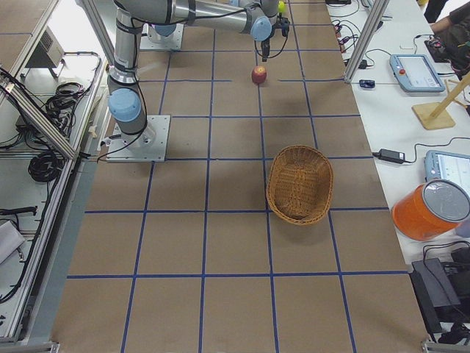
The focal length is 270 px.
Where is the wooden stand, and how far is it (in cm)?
(435, 115), 136.4 cm
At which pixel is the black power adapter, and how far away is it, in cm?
(385, 155), 125.3 cm
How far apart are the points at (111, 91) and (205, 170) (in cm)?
48.4
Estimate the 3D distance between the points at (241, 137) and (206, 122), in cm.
18.6
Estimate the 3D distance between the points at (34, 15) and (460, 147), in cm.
249.0
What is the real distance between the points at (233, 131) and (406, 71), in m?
1.053
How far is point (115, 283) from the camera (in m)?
0.933
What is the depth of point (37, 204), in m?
1.789
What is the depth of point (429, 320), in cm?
87.3
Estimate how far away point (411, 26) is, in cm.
177.4
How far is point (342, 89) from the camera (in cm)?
138.9
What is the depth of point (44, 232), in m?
1.698
